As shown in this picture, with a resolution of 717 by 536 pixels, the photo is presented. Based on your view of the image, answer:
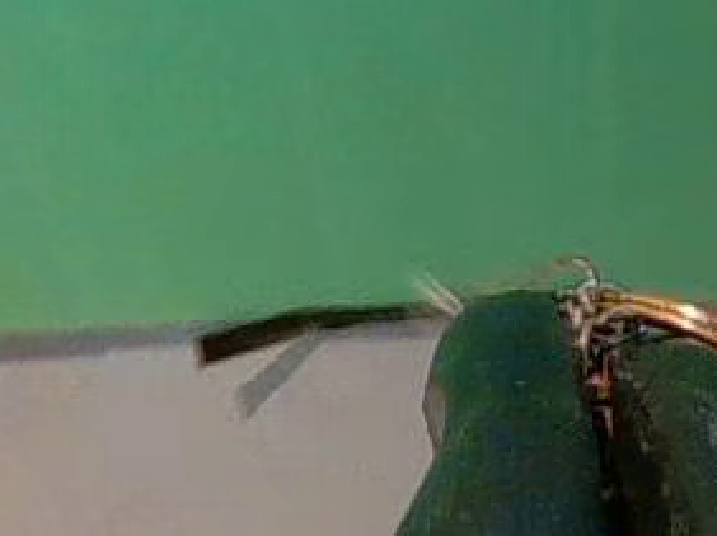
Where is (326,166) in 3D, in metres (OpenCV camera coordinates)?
(-0.012, -0.042, 0.436)

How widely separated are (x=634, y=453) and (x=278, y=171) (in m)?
0.376

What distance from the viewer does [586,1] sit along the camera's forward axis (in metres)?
0.371

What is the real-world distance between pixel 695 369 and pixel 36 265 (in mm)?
456

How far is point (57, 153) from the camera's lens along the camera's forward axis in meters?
0.454

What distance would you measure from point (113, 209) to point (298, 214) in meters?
0.082

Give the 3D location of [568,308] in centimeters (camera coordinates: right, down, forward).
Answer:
(1.9, 0.4, 9.1)

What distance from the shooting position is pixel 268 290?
1.593ft

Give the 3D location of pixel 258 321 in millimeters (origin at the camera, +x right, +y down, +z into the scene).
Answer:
(-46, 25, 499)

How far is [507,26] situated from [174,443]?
0.987 feet

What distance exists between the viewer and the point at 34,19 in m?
0.414

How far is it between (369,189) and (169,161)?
85 mm

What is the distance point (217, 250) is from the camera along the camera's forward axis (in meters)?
0.475

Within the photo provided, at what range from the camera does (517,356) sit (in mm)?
81

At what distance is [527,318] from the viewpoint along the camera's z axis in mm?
89

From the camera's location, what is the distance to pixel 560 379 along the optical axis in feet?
0.256

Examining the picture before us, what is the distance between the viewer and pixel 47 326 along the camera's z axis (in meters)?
0.522
